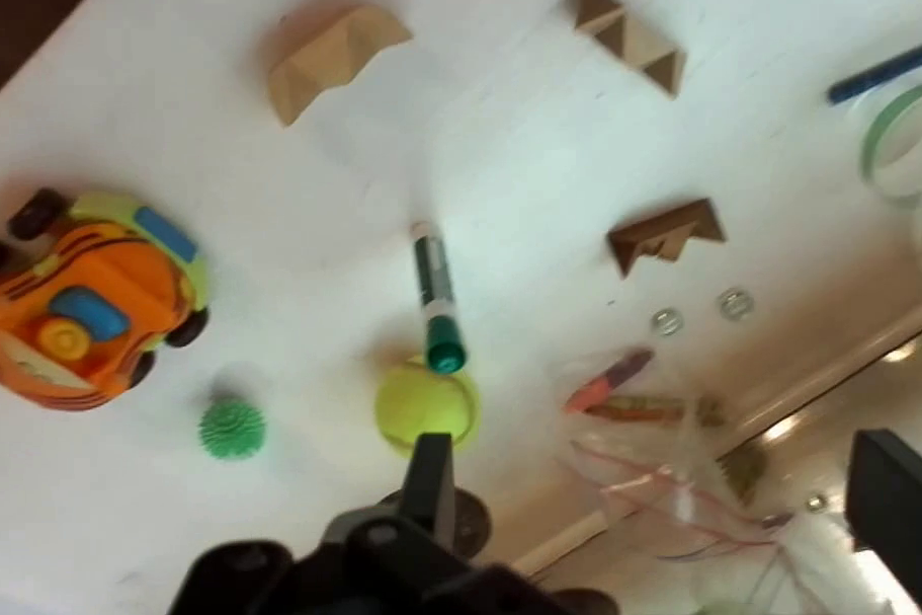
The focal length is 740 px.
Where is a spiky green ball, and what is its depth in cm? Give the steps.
Pixel: (234, 427)
Opposite edges: (232, 399), (232, 459)
Apparent span = 459 - 399 = 60 px
Physical span ~ 3.6 cm
Distance from the camera = focal length * physical span / apparent span = 740 * 3.6 / 60 = 44.4 cm
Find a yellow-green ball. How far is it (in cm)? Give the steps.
Pixel: (427, 401)
Opposite edges: (375, 412), (478, 395)
Apparent span = sqrt((478 - 375)**2 + (412 - 395)**2) = 104 px
Physical span ~ 6.0 cm
Distance from the camera = focal length * physical span / apparent span = 740 * 6.0 / 104 = 42.7 cm
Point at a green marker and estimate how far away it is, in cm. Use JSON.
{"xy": [445, 354], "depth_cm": 31.5}
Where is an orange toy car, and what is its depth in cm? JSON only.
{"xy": [63, 325], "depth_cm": 34.9}
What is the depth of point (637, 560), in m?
0.62
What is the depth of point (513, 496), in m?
0.55
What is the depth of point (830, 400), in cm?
53.7
